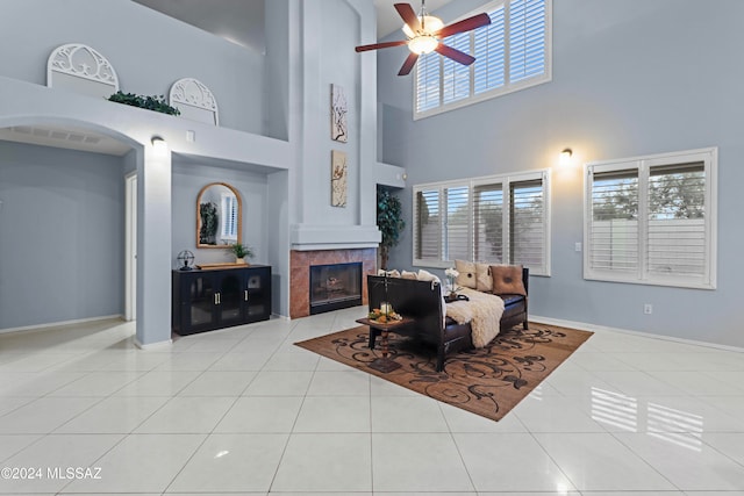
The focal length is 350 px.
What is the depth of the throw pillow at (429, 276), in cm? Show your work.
Endpoints: (417, 276), (440, 279)
Physical size: about 25.5 cm
Size in the image = sqrt((440 - 417)^2 + (279 - 276)^2) = 23 px
Distance from the camera = focal length * physical size / size in the image = 350 * 25.5 / 23 = 388.0 cm
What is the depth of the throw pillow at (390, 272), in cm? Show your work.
Endpoints: (377, 272), (400, 273)
Physical size: about 27.5 cm
Size in the image = sqrt((400 - 377)^2 + (273 - 272)^2) = 23 px
Distance from the camera = focal length * physical size / size in the image = 350 * 27.5 / 23 = 418.5 cm
